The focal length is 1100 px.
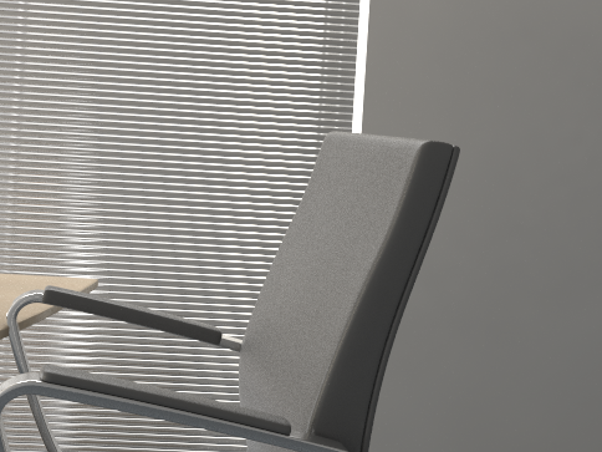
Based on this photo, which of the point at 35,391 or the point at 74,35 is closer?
the point at 35,391

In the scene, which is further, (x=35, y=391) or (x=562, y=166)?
(x=562, y=166)

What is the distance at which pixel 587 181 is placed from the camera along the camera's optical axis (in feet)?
9.61

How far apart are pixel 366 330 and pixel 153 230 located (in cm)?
182

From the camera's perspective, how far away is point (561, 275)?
296 centimetres

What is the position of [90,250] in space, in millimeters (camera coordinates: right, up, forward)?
(-564, -64, 3048)

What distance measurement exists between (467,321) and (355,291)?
1721mm

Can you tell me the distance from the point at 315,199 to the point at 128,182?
1.46 m

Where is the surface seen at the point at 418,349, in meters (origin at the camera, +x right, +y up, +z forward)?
(0.32, -0.33, 2.98)

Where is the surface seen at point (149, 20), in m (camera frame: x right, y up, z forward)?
(-0.41, 0.55, 2.99)

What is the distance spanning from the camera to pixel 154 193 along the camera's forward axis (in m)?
3.03

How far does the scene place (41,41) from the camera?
3002mm

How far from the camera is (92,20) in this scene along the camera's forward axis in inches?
118

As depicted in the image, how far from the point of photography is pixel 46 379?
1.17 metres

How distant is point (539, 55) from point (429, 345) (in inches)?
32.8

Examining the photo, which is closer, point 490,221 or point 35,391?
point 35,391

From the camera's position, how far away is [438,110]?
9.59 feet

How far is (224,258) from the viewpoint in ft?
9.98

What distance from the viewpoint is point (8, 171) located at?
9.95ft

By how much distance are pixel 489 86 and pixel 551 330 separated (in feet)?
2.23

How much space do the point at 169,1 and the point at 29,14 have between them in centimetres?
37
